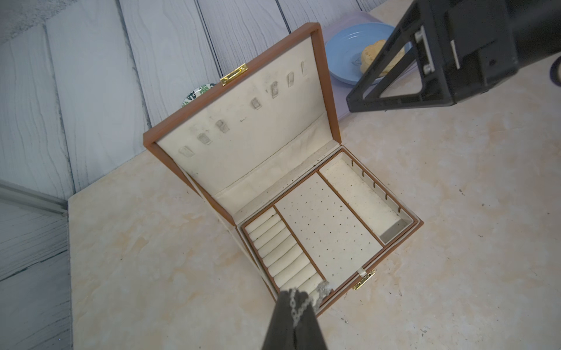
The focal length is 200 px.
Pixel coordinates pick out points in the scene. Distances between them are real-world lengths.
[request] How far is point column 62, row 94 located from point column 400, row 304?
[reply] approximately 66.4 centimetres
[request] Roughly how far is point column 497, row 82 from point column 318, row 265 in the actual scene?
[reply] approximately 23.4 centimetres
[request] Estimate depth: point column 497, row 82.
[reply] approximately 10.7 centimetres
